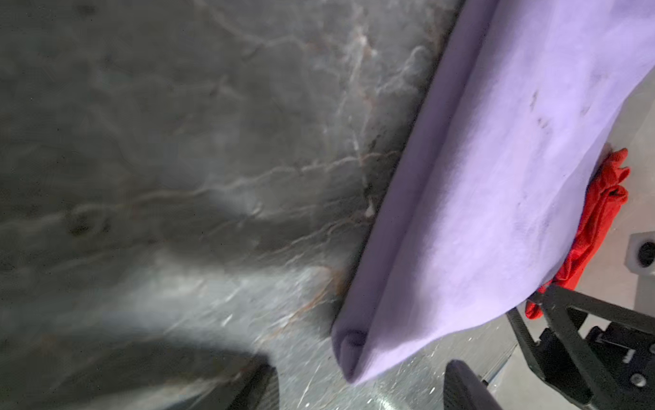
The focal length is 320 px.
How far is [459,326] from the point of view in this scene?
0.435 ft

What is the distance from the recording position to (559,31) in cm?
8.4

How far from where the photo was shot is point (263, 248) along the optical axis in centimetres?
7.5

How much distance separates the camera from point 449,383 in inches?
3.43

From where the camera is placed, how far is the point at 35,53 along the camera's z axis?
1.58 inches

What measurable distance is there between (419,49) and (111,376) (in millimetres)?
92

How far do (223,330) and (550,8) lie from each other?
4.23 inches

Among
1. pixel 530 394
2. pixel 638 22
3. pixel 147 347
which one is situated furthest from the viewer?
pixel 530 394

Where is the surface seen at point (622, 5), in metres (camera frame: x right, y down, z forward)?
(0.108, -0.068, 0.105)

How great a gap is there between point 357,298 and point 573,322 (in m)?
0.244

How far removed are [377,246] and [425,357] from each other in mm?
152

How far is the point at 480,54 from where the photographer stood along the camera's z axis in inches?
2.91

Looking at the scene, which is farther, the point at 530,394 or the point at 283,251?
the point at 530,394

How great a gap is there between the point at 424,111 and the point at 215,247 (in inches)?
2.39

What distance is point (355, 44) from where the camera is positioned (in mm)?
65

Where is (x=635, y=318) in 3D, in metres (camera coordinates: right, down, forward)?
(0.214, 0.074, 0.201)

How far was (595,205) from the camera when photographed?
0.378 metres

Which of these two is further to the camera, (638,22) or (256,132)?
(638,22)

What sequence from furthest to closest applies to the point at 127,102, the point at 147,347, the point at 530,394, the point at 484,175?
the point at 530,394
the point at 484,175
the point at 147,347
the point at 127,102

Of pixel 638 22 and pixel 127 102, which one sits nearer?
pixel 127 102

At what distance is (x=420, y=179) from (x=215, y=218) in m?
0.053

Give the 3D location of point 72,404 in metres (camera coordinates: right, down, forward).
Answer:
(-0.045, 0.034, 0.063)

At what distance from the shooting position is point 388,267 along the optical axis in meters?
0.094
